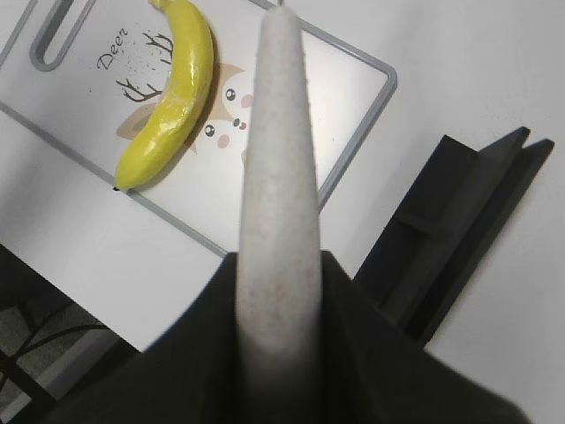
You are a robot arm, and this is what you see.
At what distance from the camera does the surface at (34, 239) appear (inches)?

The surface at (34, 239) sits about 17.7 in away.

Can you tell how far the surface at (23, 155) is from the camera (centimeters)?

That's 45.5 cm.

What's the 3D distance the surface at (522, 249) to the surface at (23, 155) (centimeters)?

About 48.4 cm apart.

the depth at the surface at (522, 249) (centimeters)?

Depth: 35.8 cm.

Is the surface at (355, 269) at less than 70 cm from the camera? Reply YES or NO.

YES.

